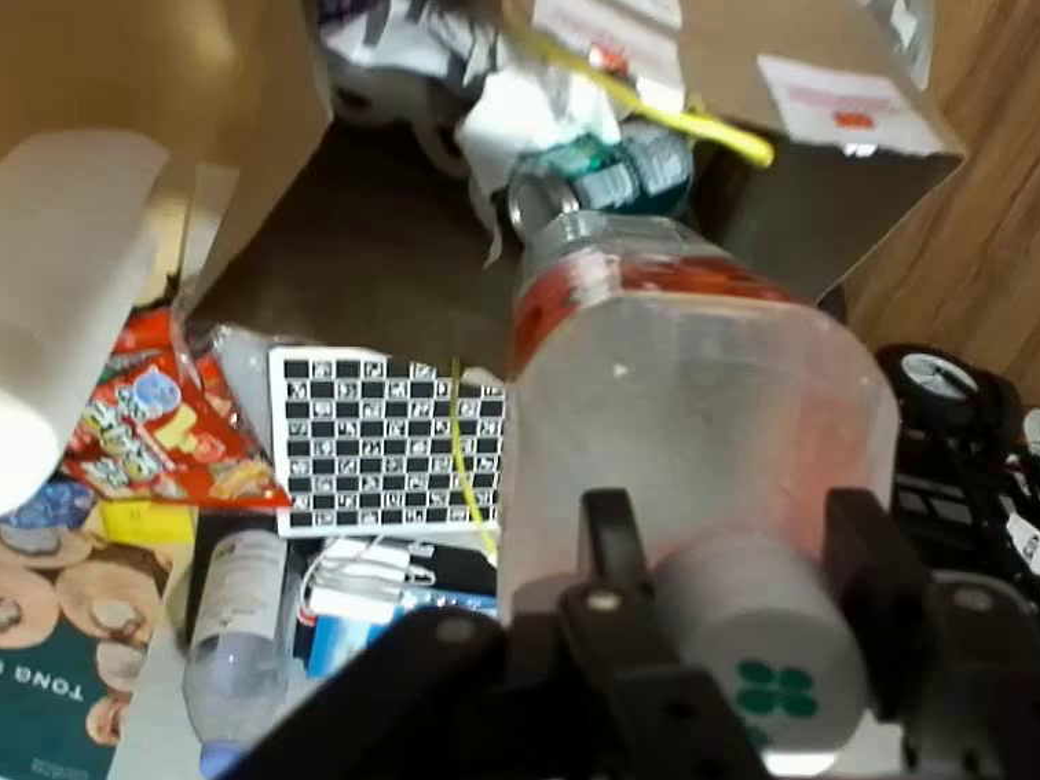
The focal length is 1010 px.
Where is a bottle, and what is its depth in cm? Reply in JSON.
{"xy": [245, 625], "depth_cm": 81.2}
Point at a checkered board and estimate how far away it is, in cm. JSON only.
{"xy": [361, 402], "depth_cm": 82.2}
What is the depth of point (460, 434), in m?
0.859
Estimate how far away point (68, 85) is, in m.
0.696
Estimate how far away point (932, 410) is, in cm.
170.2
